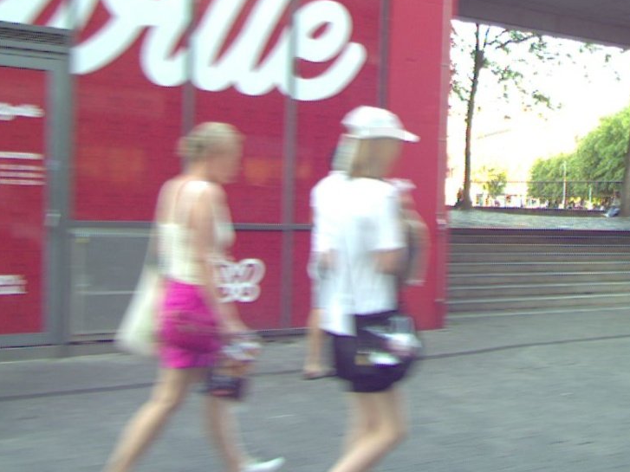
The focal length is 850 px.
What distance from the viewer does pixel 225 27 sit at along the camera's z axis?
7.81 m

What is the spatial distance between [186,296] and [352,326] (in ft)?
2.78

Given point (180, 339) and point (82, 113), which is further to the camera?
point (82, 113)

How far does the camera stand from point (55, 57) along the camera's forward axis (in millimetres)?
7091

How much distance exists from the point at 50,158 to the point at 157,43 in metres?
1.32

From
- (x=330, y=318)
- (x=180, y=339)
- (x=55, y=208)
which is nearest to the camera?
(x=330, y=318)

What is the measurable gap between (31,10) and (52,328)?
98.4 inches

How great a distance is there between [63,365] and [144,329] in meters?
3.52

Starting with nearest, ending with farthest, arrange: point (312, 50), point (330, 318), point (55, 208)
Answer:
point (330, 318)
point (55, 208)
point (312, 50)

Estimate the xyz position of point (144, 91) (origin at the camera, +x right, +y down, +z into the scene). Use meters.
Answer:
(-1.47, -1.21, 7.49)

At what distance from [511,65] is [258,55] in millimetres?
26082

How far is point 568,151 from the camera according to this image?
6840 centimetres

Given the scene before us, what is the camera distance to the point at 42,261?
7.21m

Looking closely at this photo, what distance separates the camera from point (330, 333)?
3.20 meters

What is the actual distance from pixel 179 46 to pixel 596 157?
163 ft

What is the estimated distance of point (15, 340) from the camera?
7.07m

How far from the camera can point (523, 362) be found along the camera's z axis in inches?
284

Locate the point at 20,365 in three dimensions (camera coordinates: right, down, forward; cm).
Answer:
(-229, 97, 679)

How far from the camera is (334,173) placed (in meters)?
3.34

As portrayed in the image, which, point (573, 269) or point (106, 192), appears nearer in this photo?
point (106, 192)

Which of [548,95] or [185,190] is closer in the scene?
[185,190]

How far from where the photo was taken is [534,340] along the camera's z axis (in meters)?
8.03

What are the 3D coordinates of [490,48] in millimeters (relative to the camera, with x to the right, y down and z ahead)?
(6758, -6943, 32433)
